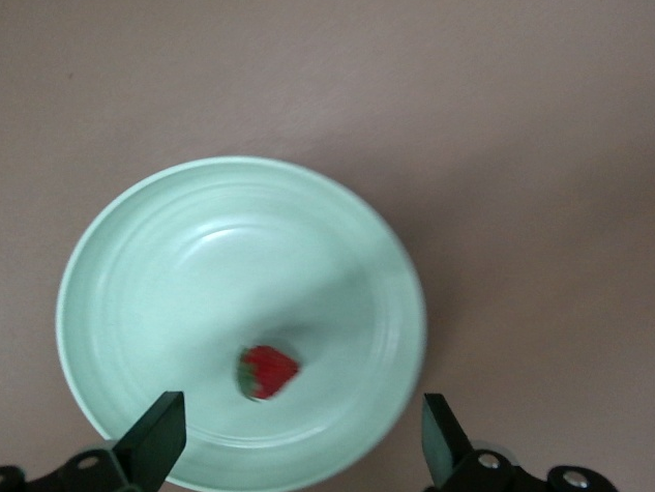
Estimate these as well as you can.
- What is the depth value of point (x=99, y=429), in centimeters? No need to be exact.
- Roughly 22 cm.
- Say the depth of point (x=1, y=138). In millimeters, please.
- The camera is 214 mm from point (x=1, y=138).
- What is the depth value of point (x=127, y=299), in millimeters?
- Roughly 223 mm.
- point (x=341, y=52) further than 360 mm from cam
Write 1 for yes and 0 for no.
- 0
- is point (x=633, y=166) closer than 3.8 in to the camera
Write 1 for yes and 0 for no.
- 0
